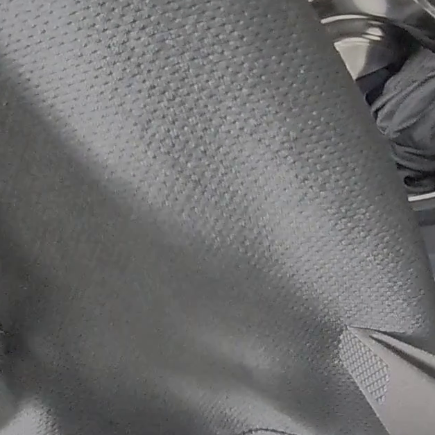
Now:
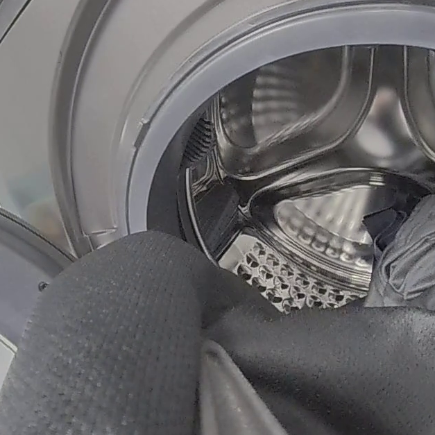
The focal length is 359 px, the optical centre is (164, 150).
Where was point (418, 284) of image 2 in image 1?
[405, 121]
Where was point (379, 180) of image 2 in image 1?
[375, 33]
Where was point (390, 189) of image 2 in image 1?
[385, 44]
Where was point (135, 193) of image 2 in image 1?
out of view
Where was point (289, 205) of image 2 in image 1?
hidden
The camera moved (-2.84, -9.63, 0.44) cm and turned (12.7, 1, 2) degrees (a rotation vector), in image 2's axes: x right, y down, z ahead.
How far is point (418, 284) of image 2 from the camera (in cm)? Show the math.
Match in image 1: (405, 121)
Lens distortion: too large to triangulate
Depth ≈ 27.6 cm
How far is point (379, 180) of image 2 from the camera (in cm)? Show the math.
Match in image 1: (375, 33)
Lens distortion: too large to triangulate
Depth ≈ 41.2 cm
